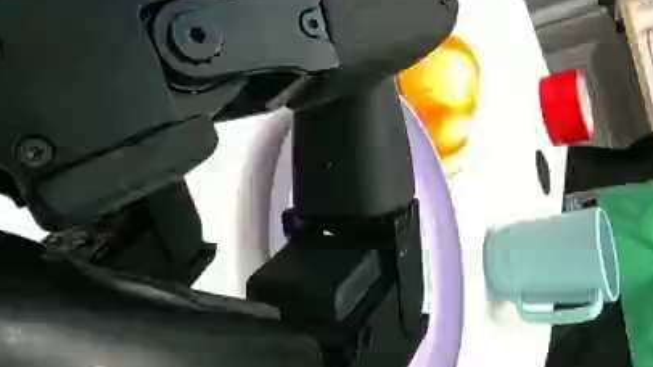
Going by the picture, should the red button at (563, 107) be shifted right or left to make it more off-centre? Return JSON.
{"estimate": "right"}
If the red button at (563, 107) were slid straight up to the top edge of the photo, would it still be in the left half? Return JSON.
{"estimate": "no"}
